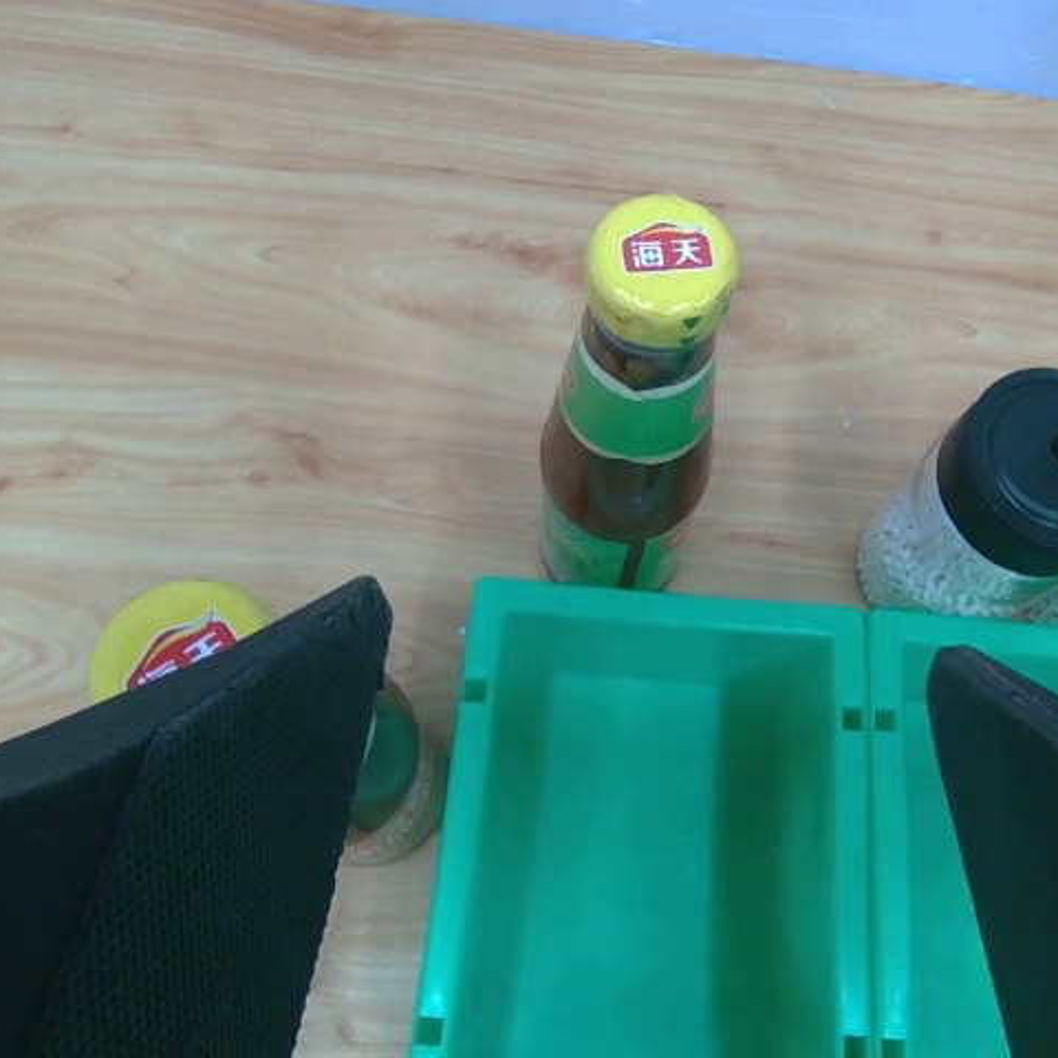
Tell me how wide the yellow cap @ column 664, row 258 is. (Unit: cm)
About 3.2 centimetres.
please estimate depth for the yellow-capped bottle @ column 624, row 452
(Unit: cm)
The depth is 24.8 centimetres.
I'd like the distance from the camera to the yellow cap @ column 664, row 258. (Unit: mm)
It's roughly 200 millimetres from the lens.
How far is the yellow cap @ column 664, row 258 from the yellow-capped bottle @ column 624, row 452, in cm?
Around 6.2 centimetres, point to point.
